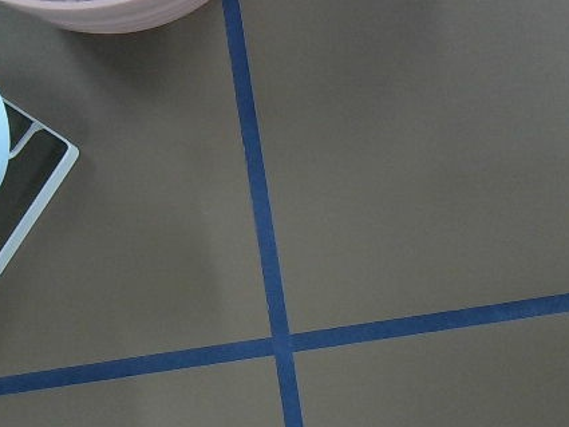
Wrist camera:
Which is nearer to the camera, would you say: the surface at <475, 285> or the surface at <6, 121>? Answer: the surface at <6, 121>
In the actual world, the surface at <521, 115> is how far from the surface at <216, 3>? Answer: 18.5 cm
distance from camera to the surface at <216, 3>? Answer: 36.7 cm
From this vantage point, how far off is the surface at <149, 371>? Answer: 33.8 cm
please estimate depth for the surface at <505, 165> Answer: 35.2 cm
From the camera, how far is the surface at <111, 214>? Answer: 35.0 cm
